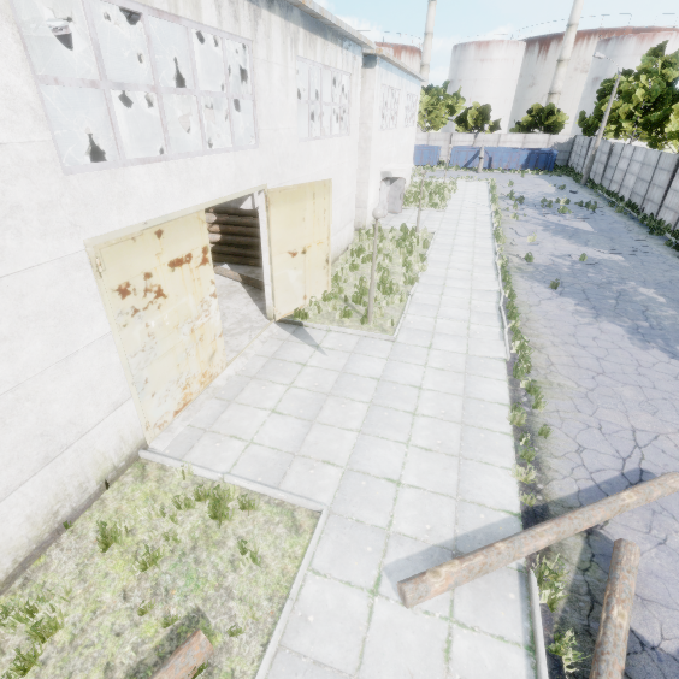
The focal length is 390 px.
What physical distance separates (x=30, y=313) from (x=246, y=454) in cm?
419

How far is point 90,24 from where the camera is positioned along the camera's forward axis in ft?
16.7

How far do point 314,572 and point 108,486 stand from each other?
391 cm

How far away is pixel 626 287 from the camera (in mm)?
15535

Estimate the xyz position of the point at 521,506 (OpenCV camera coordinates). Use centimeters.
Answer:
(306, 282, 656)

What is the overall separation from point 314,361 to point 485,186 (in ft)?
113

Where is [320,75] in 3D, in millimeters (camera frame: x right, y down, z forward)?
(-630, -8450, 12619)

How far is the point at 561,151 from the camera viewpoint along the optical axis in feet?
170

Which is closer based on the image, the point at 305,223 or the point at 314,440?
the point at 314,440

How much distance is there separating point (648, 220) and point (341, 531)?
91.3 ft

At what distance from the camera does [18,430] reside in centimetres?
486

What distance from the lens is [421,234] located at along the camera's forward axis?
21.6 m

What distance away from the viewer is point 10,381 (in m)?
4.67

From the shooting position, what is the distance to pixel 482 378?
981cm

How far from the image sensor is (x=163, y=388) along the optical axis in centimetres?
744

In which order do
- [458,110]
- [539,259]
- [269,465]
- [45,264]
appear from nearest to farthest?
[45,264] → [269,465] → [539,259] → [458,110]

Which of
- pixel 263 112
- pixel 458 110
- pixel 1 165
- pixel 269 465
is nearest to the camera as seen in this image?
pixel 1 165

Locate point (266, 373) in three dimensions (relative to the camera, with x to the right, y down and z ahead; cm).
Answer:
(-187, 88, 969)

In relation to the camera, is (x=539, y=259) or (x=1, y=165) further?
(x=539, y=259)

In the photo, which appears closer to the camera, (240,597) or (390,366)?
(240,597)

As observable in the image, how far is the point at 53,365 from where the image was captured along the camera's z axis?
520 centimetres

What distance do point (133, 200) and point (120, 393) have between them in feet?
10.5

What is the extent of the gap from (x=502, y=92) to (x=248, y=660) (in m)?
92.8
